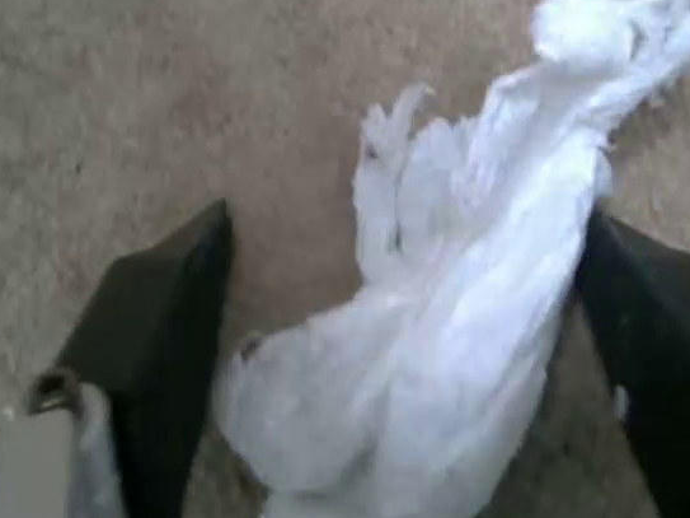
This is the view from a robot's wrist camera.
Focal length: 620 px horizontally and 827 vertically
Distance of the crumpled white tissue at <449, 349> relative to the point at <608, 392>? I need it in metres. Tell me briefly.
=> 0.038 m
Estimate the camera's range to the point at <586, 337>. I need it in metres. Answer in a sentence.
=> The camera is 0.124 m from the point at <586, 337>.
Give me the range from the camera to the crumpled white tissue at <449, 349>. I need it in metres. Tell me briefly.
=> 0.106 m from the camera.
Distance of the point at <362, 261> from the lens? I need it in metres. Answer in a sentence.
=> Its depth is about 0.123 m.
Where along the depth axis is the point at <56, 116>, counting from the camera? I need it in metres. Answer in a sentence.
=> Its depth is about 0.136 m.
